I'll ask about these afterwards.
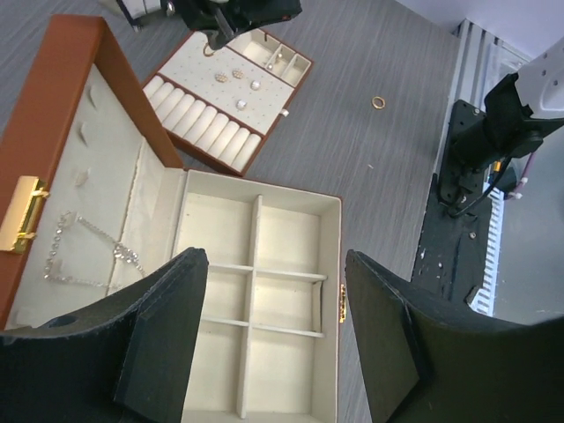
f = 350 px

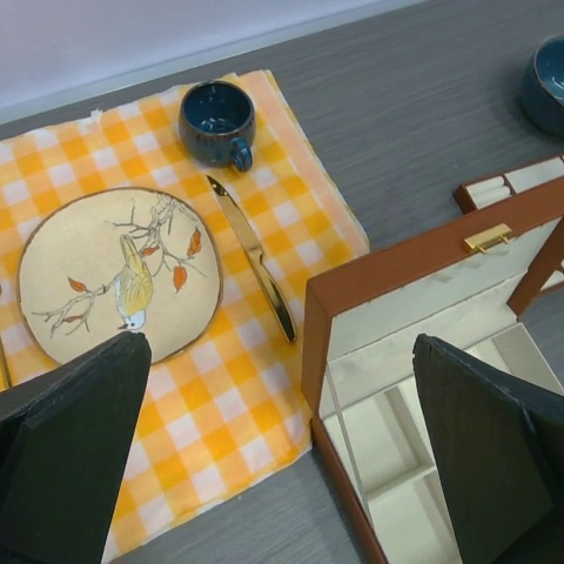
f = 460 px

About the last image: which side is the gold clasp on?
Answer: Right
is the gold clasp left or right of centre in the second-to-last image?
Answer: Left
